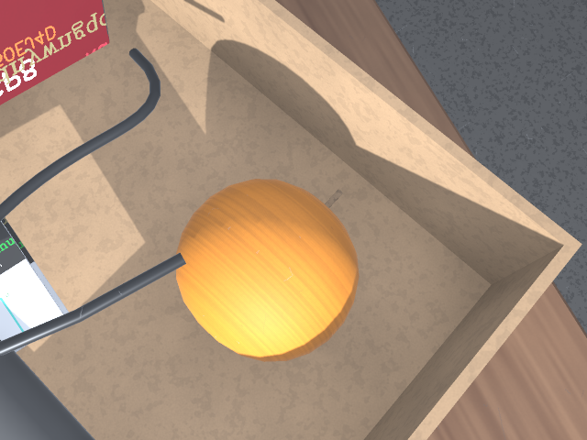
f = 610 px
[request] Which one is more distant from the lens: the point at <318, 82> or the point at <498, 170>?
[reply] The point at <498, 170>.
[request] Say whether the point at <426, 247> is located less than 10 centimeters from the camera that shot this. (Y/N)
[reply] N.
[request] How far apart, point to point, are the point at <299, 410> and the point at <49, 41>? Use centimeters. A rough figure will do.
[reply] ~17 centimeters.
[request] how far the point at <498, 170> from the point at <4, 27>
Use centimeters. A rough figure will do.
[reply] ~116 centimeters.
